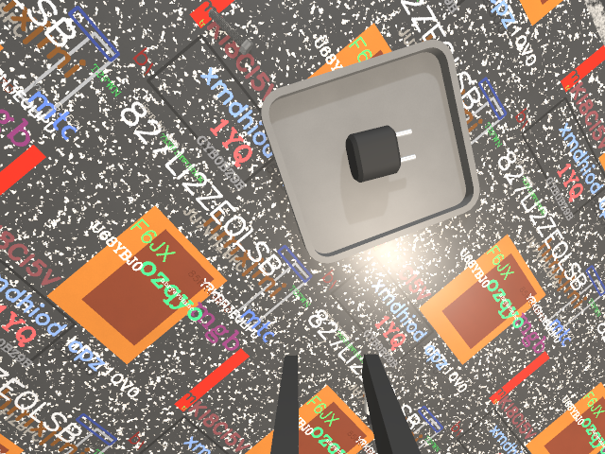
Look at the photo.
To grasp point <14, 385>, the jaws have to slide left.
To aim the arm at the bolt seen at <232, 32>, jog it 55mm left and 123mm up.
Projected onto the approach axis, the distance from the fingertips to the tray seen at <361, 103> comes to 177mm.
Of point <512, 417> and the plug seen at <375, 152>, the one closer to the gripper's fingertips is the plug seen at <375, 152>.
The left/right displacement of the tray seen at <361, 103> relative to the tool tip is 38mm right.
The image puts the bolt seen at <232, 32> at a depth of 216mm.
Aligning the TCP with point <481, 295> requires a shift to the right.
